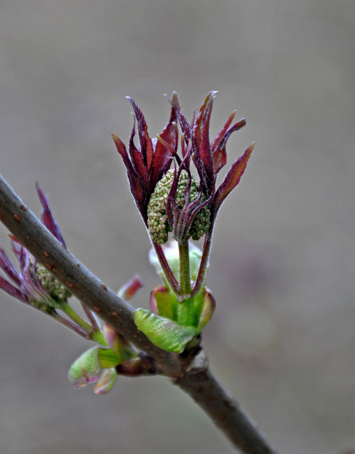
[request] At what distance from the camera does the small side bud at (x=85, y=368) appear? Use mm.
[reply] Its depth is about 136 millimetres.
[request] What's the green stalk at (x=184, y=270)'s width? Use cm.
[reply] 0.2 centimetres wide.
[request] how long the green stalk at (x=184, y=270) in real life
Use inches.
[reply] Around 0.4 inches, longest side.
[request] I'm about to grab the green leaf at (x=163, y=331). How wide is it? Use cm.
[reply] Something like 0.5 centimetres.
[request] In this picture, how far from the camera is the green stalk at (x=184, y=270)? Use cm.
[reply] The green stalk at (x=184, y=270) sits about 13.0 centimetres away.
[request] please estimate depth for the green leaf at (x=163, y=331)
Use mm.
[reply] Roughly 126 millimetres.
